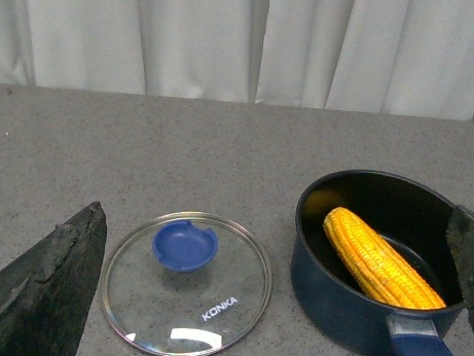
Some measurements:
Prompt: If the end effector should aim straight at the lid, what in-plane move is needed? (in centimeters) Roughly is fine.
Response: I'd say 6 centimetres left and 26 centimetres down.

